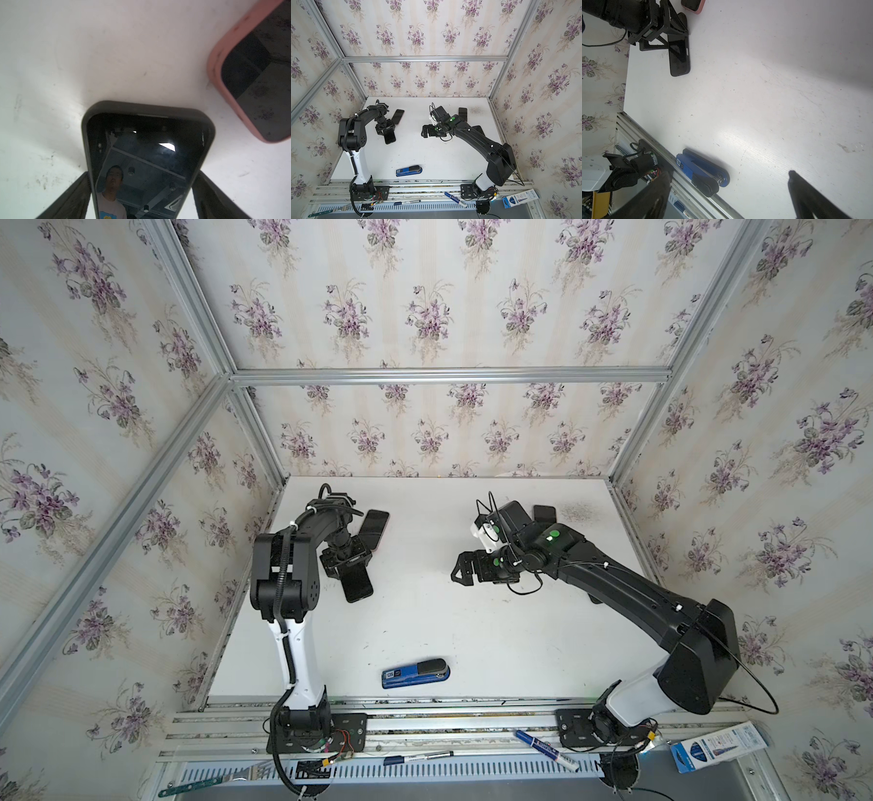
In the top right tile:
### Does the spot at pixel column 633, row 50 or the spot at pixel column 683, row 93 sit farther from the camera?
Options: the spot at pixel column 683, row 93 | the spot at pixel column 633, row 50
the spot at pixel column 633, row 50

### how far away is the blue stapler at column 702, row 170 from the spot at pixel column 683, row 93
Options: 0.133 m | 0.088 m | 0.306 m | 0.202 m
0.202 m

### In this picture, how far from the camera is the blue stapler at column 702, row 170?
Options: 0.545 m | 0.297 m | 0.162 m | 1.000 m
0.297 m

